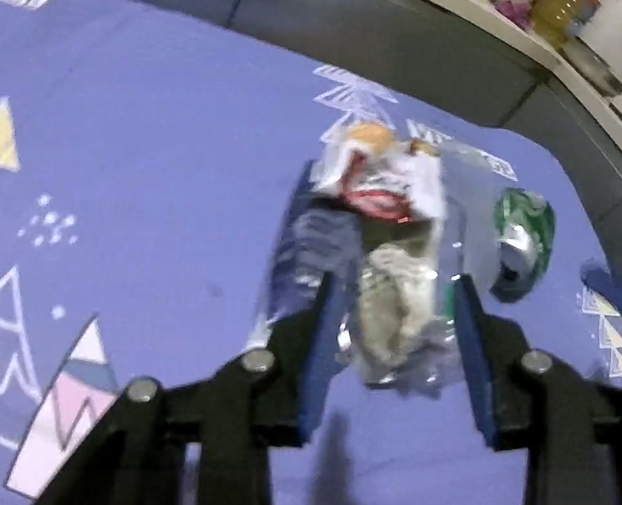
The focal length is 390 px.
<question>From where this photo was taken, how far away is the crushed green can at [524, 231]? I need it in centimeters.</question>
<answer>approx. 27.8 centimeters</answer>
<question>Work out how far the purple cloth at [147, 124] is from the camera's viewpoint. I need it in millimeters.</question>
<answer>approx. 259 millimeters</answer>
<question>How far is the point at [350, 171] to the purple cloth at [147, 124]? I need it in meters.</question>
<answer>approx. 0.156 meters</answer>
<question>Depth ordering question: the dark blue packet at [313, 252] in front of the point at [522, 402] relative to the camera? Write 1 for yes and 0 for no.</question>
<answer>0</answer>
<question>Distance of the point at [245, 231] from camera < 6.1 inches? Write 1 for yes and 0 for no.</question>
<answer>0</answer>
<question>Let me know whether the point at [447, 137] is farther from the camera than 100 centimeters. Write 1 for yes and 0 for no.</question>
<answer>0</answer>
